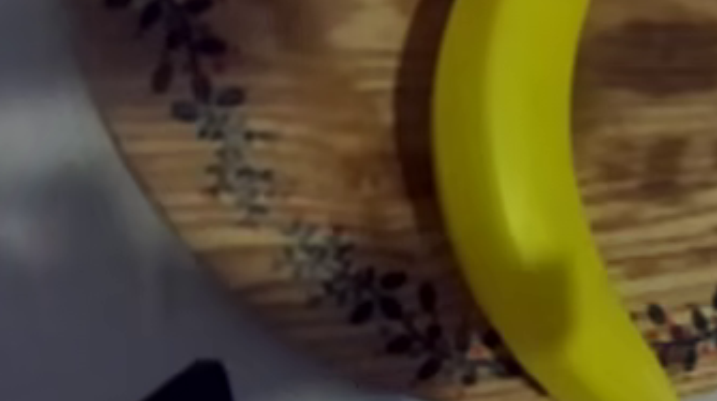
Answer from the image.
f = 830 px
Less than 10cm from the camera: is that where the point at [144, 82] is? (Y/N) N
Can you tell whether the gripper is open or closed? No, too little of it is visible.
Camera distance of the banana at [524, 189]? Around 20.0cm
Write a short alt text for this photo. A yellow banana lies on a round wooden board decorated with a leafy pattern.
The point at [670, 134] and the point at [174, 56]: which is further from the camera? The point at [670, 134]
Report the depth value at the point at [116, 249]. Around 22.9cm
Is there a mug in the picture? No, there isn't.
